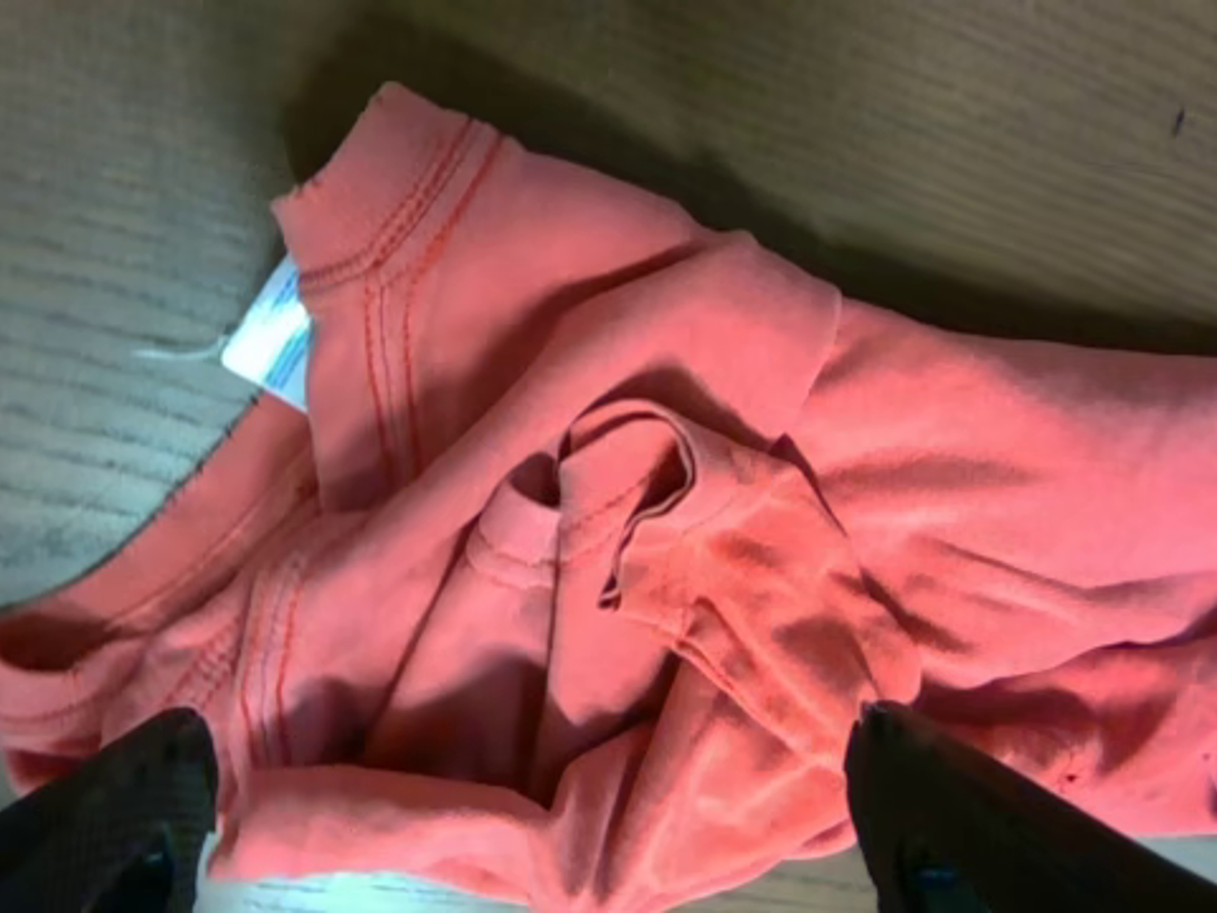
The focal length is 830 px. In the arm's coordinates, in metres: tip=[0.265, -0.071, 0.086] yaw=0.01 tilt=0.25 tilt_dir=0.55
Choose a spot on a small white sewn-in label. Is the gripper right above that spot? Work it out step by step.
Small white sewn-in label: at (264, 353)
Going straight down, the gripper lands at: (451, 518)
Gap right in the image ~ -0.035 m
Gap up in the image ~ 0.027 m
Image right, in the arm's axes = (cos(yaw), sin(yaw)) = (cos(0.01), sin(0.01)) = (1.000, 0.010)
Image up, in the arm's axes = (-sin(yaw), cos(yaw)) = (-0.010, 1.000)
Move = gap right * image right + gap up * image up = -0.035 * (1.000, 0.010) + 0.027 * (-0.010, 1.000) = (-0.035, 0.027) m
New position = tip + move = (0.265, -0.071) + (-0.035, 0.027) = (0.230, -0.044) m
Distance to move = sqrt((-0.035)**2 + 0.027**2) = 0.044 m
Lined up (within 0.02 m)? 0.044 >= 0.02, so no
